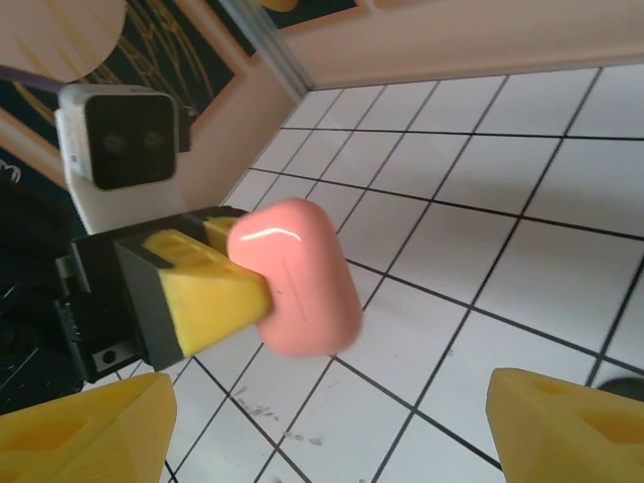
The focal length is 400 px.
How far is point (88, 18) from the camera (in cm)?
59.1
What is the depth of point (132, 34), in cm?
63.2
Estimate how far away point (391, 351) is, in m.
0.366
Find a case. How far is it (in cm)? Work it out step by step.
Pixel: (297, 276)
Edge pixels: (267, 207), (325, 354)
Size in pixels = sqrt((325 - 267)**2 + (354 - 207)**2) = 158 px
Real size ~ 5.7 cm
Depth = focal length * real size / size in pixels = 400 * 5.7 / 158 = 14.4 cm
